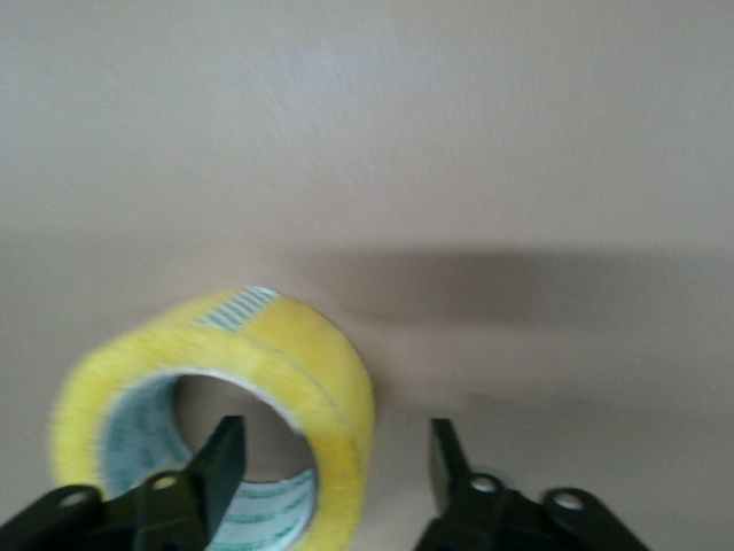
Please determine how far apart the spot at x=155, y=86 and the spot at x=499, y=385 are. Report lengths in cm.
Measured in 3D, the distance from the spot at x=155, y=86 to the spot at x=499, y=385 is 18.8 centimeters.

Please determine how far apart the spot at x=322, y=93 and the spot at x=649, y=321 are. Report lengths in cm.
Measured in 3D, the distance from the spot at x=322, y=93 to the spot at x=649, y=321 is 15.7 centimeters.

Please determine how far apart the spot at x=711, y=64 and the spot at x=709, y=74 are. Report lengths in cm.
Measured in 3D, the distance from the spot at x=711, y=64 to the spot at x=709, y=74 is 0.3 centimeters.

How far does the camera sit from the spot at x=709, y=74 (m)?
The distance from the camera to the spot at x=709, y=74 is 0.155 meters.

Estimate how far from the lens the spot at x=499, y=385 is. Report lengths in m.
From the viewpoint of this photo, the spot at x=499, y=385 is 0.188 meters away.

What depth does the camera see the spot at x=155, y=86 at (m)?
The distance from the camera to the spot at x=155, y=86 is 0.178 meters.

